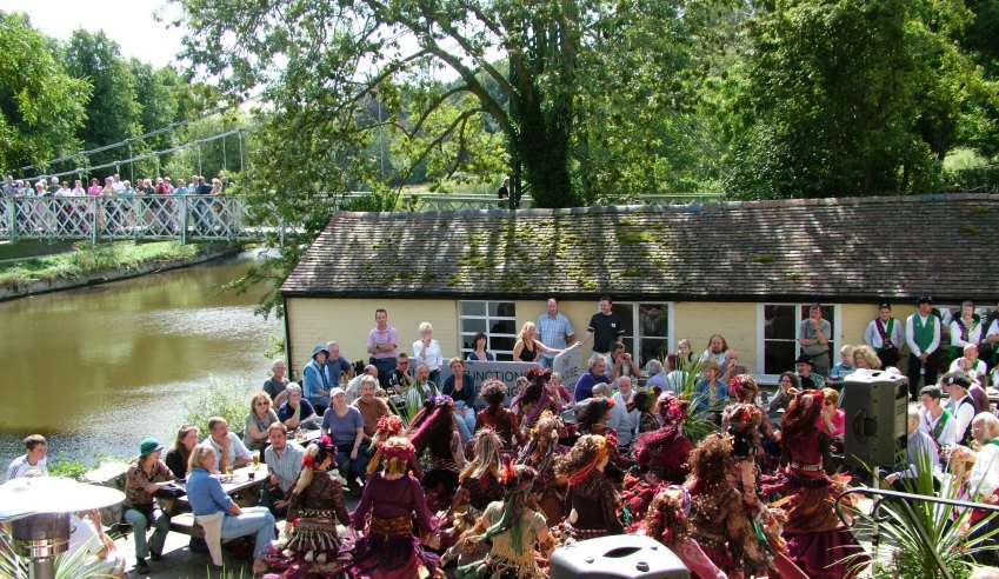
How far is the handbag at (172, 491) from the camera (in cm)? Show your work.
Edges: (155, 491), (186, 491)
True size ≈ 28.7 cm
Apparent size = 186 - 155 = 31 px
Focal length ≈ 1020 px
Depth = focal length × true size / apparent size = 1020 × 28.7 / 31 = 944.3 cm
